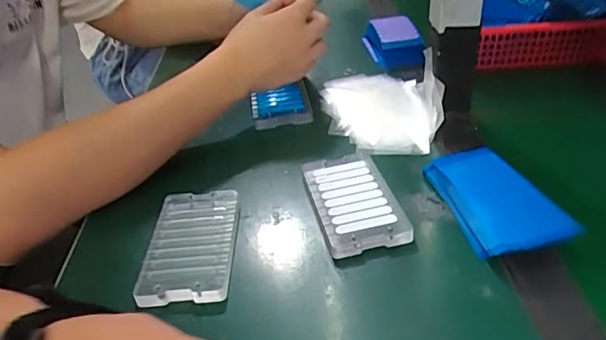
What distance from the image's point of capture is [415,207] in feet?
1.453

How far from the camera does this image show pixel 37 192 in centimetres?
44.3

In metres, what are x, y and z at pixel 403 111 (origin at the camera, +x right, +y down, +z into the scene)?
(0.115, -0.067, 0.588)

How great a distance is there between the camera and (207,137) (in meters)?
0.554

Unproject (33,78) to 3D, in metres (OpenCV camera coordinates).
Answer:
(-0.389, -0.132, 0.740)

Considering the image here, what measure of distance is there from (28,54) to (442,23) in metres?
0.560

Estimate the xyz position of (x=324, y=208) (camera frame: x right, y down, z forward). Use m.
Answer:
(0.018, 0.033, 0.438)

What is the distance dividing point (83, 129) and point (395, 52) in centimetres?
40.5

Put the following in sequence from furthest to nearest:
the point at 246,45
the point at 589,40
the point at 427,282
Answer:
the point at 589,40 → the point at 246,45 → the point at 427,282

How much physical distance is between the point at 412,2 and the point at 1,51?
84.6 centimetres

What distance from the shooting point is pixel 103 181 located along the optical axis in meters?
0.470

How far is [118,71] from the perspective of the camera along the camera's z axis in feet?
3.535

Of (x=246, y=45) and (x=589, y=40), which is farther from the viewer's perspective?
(x=589, y=40)

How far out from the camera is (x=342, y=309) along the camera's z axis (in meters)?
0.363

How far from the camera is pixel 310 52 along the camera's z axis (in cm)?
59.9

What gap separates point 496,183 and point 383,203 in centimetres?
9.4

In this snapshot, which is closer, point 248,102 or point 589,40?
point 248,102

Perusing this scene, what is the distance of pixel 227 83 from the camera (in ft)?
1.898

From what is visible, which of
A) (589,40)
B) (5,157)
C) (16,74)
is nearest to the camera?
(5,157)

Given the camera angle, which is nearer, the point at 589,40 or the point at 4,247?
the point at 4,247

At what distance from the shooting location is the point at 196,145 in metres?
0.549

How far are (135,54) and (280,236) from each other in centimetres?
72.7

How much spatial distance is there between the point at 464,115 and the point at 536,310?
26.6 cm
